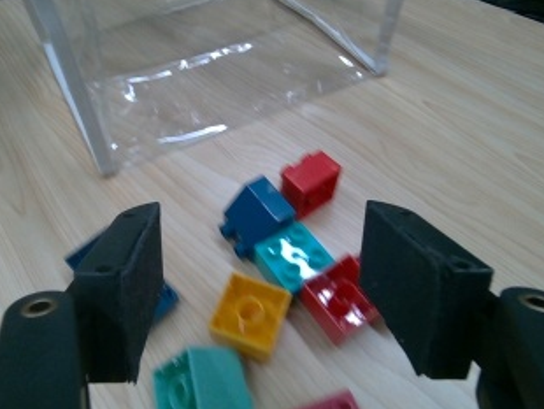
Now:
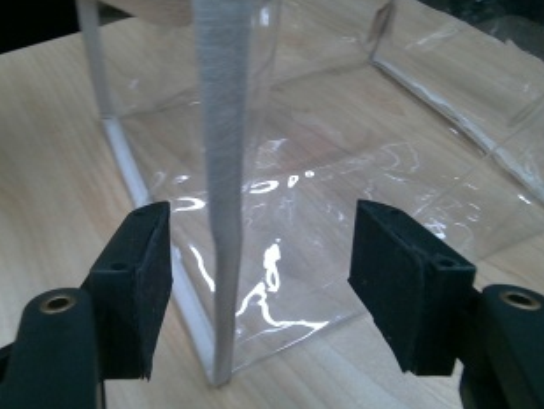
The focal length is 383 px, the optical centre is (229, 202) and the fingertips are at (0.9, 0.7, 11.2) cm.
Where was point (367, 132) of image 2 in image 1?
[241, 32]
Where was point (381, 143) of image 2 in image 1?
[250, 38]
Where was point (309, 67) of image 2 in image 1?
out of view
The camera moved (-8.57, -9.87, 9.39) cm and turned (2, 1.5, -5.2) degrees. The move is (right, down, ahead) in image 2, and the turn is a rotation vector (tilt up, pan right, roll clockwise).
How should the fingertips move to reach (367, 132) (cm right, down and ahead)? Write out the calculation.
In image 1: (241, 32)
Lens distortion: small
Without the rotation = (241, 32) rotated by (-2, -1.5, 5.2) degrees = (245, 49)
Disparity in x = 245 - 367 = -122 px
Pixels from centre = 245 - 229 = 16 px
Depth = (focal length * move right - pixels from centre * move ahead) / disparity = (383 * (-8.57) - 16 * 9.39) / (-122) = (-3282.31 - 150.24) / (-122) = -3432.55 / (-122) = 28.1 cm
Right of the camera = (x - centre x) * depth / focal length = (367 - 229) * 28.1 / 383 = 10.1 cm
Down from the camera = (y - centre y) * depth / focal length = (132 - 202) * 28.1 / 383 = -5.1 cm
Offset = (right, down, depth) - fingertips = (10.1, -5.1, 28.1) - (0.9, 0.7, 11.2) = (9.2, -5.8, 16.9) cm
Between the fingers? no
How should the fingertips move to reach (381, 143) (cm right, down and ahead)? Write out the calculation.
In image 1: (250, 38)
Lens distortion: small
Without the rotation = (250, 38) rotated by (-2, -1.5, 5.2) degrees = (254, 56)
Disparity in x = 254 - 381 = -127 px
Pixels from centre = 254 - 229 = 25 px
Depth = (focal length * move right - pixels from centre * move ahead) / disparity = (383 * (-8.57) - 25 * 9.39) / (-127) = (-3282.31 - 234.75) / (-127) = -3517.06 / (-127) = 27.7 cm
Right of the camera = (x - centre x) * depth / focal length = (381 - 229) * 27.7 / 383 = 11.0 cm
Down from the camera = (y - centre y) * depth / focal length = (143 - 202) * 27.7 / 383 = -4.3 cm
Offset = (right, down, depth) - fingertips = (11.0, -4.3, 27.7) - (0.9, 0.7, 11.2) = (10.1, -5.0, 16.5) cm
Between the fingers? no
